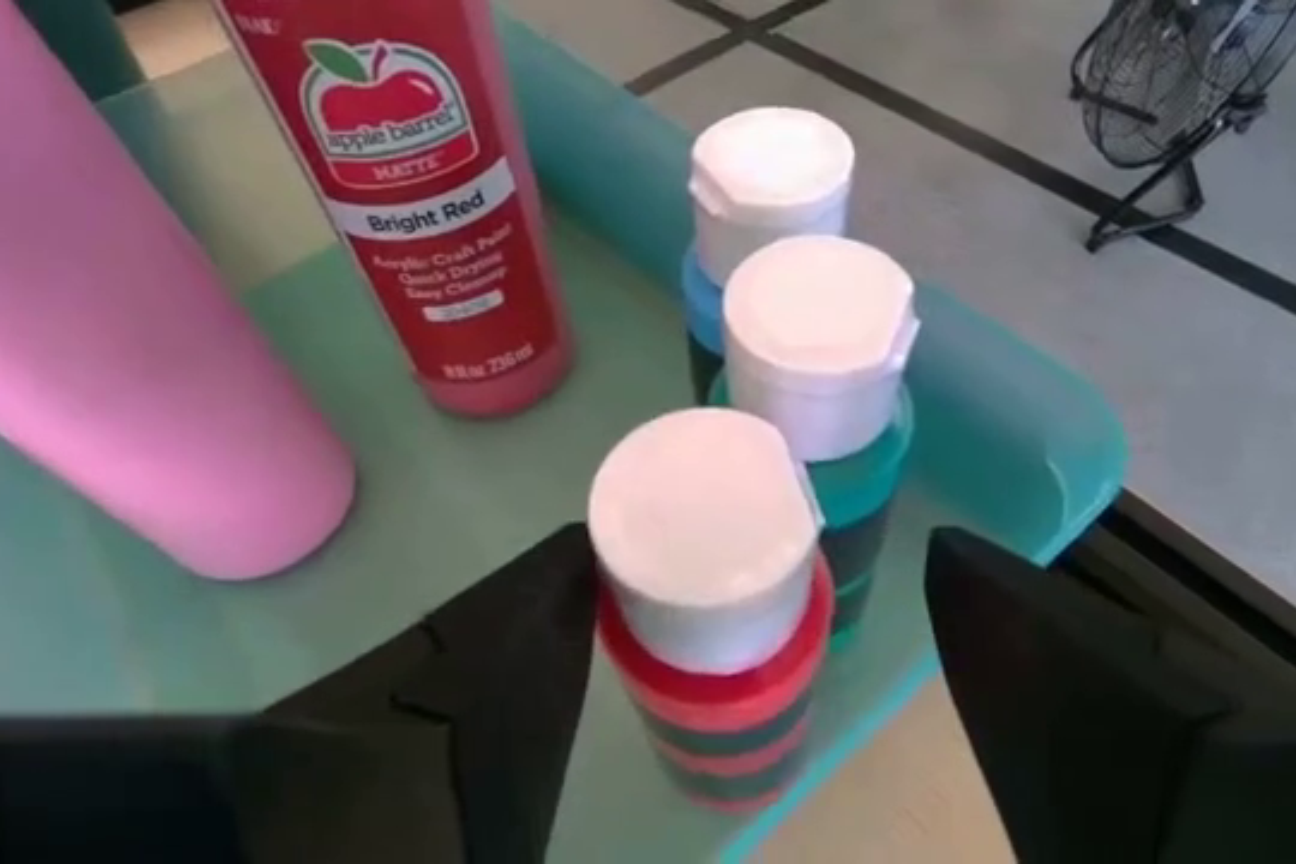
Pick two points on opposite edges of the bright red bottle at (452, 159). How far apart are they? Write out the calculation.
Real size ≈ 4.6 cm
Edges: (332, 225), (517, 124)
Apparent size = √((517 - 332)² + (225 - 124)²) = 211 px
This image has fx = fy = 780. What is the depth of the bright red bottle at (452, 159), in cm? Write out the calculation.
Distance from the camera = focal length · real size / apparent size = 780 · 4.6 / 211 = 17.0 cm
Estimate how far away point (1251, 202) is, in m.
1.467
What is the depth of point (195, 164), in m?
0.241
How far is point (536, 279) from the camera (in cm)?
19.8
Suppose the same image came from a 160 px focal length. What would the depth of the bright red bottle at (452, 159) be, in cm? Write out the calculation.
Distance from the camera = focal length · real size / apparent size = 160 · 4.6 / 211 = 3.5 cm
